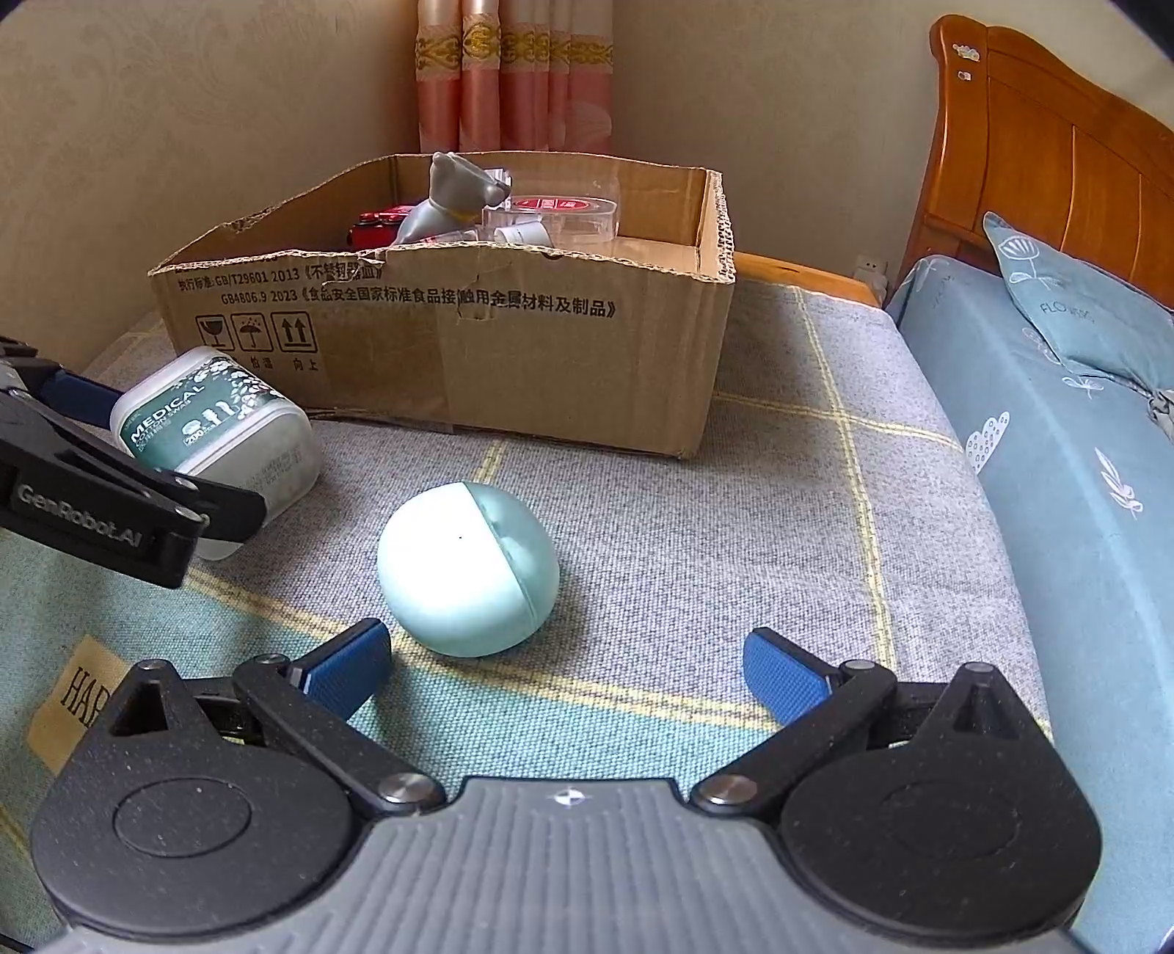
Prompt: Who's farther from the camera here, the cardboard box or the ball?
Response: The cardboard box.

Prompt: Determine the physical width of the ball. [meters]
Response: 0.050 metres.

